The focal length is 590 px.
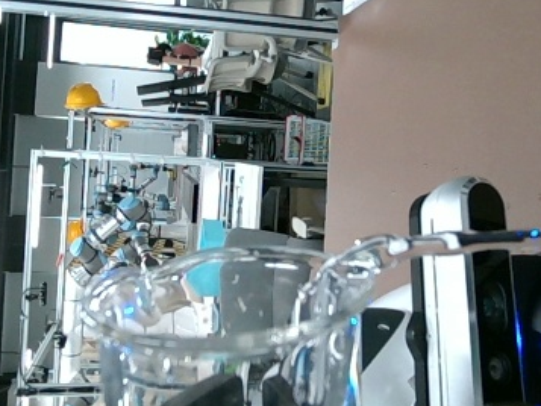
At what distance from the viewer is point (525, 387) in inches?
8.21

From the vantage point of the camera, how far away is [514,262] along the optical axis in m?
0.215

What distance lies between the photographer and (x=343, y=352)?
4.13 inches

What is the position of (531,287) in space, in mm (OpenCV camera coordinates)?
(97, 31, 215)

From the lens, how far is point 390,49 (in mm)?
1039

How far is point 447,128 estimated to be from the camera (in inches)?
32.53

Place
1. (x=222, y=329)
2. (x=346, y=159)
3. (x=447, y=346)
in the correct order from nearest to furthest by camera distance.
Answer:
(x=222, y=329), (x=447, y=346), (x=346, y=159)

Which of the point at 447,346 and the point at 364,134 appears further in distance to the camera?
the point at 364,134

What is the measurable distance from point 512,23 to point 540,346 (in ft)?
1.881

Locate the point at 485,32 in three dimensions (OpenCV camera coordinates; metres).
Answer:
(0.278, -0.220, 0.731)

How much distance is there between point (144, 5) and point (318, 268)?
1.259m

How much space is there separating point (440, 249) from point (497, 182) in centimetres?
53.7

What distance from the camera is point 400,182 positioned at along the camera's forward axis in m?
0.983

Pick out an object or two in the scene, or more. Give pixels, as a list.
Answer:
- tilted clear beaker (218, 379)

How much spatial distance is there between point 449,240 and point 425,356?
48 mm

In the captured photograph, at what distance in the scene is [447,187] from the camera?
218 mm

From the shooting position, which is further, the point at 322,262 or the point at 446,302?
the point at 446,302

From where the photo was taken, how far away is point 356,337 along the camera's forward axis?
0.358ft
